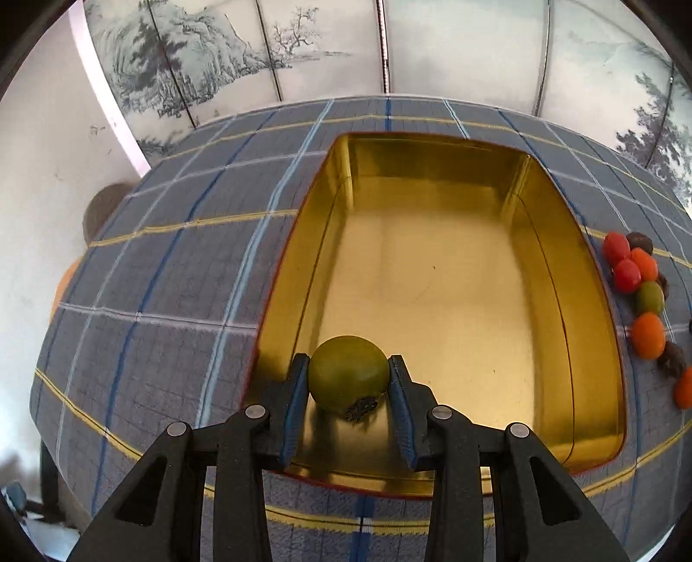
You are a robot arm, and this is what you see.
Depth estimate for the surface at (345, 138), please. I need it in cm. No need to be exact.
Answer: 18
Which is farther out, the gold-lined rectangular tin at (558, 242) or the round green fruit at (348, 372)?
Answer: gold-lined rectangular tin
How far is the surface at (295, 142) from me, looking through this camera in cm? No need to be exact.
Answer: 30
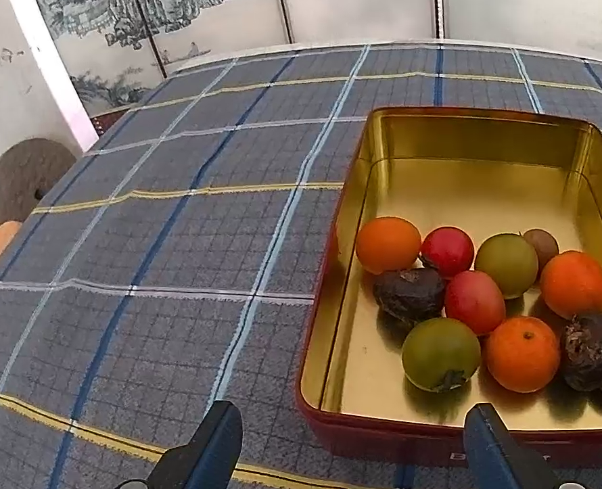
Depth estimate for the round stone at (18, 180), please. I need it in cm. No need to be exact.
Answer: 128
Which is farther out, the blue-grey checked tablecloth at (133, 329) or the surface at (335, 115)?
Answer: surface at (335, 115)
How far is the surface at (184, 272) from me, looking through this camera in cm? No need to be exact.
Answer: 29
